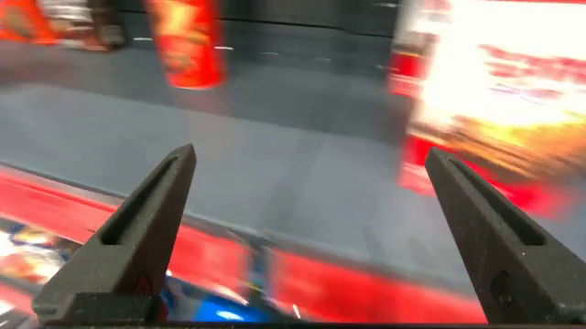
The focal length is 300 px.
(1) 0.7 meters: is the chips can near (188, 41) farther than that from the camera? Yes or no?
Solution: no
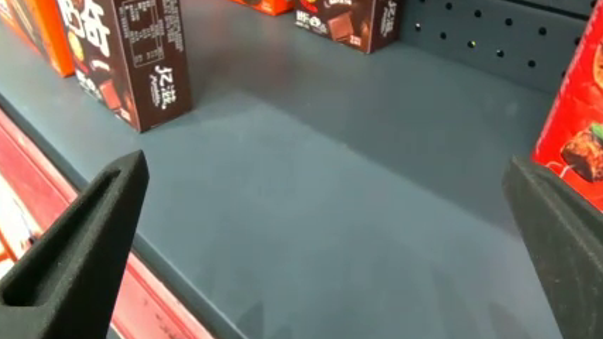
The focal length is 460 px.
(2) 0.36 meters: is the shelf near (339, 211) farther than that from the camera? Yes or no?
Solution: no
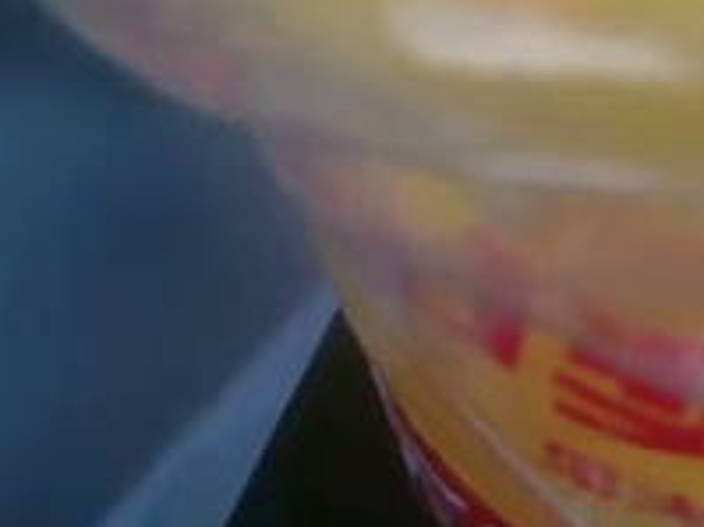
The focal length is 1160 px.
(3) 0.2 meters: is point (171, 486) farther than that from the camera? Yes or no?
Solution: yes
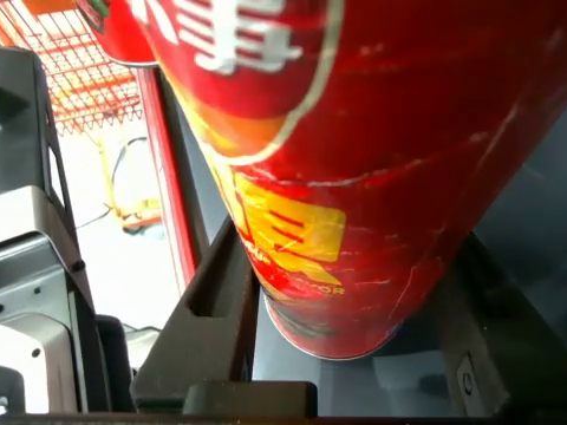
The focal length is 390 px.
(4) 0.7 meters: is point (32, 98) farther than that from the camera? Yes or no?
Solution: no
